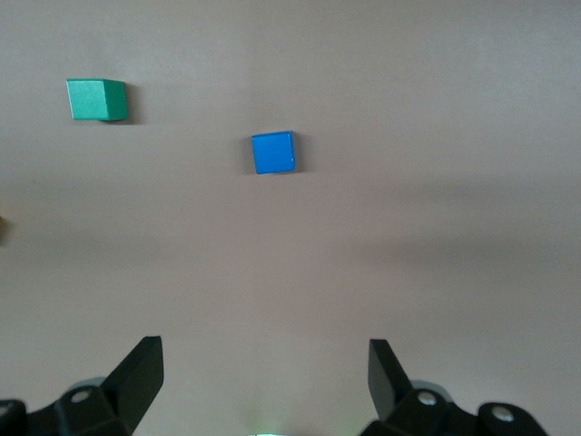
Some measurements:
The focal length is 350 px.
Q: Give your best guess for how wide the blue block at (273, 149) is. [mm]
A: Approximately 52 mm.
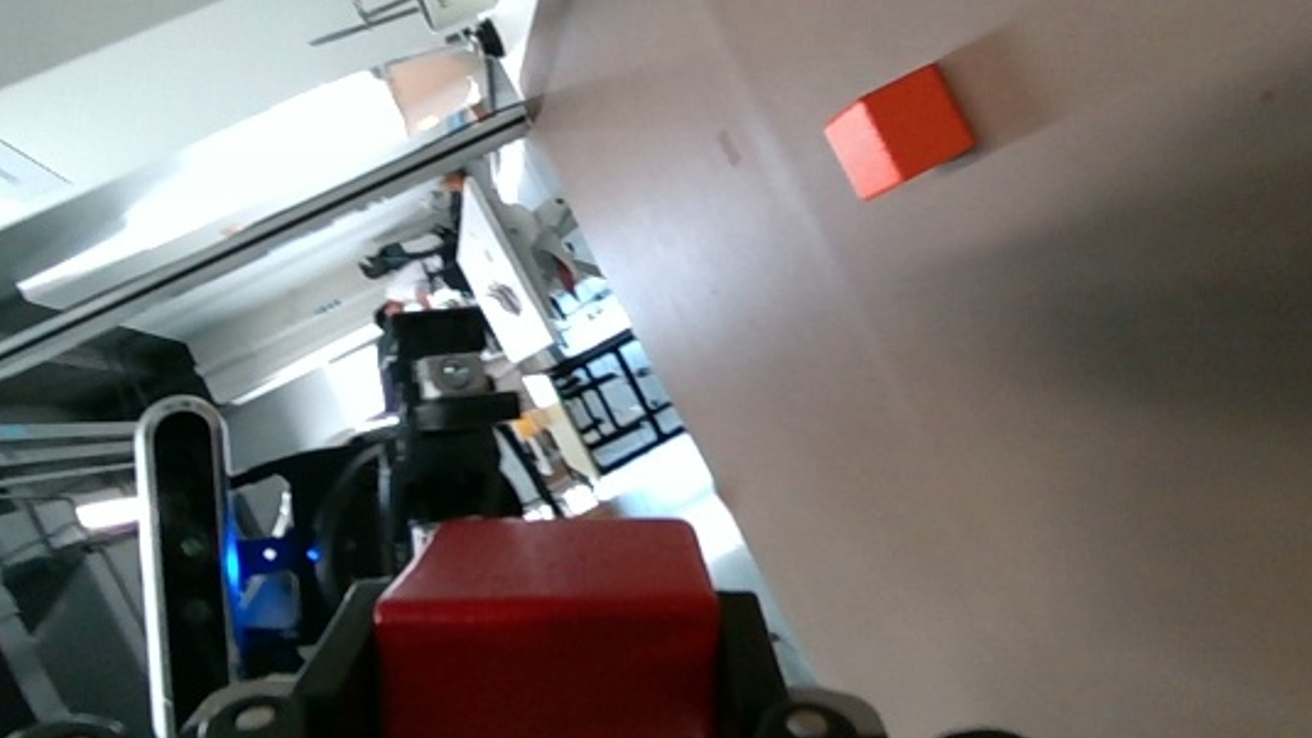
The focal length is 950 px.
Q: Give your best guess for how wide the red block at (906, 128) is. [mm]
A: Approximately 47 mm.
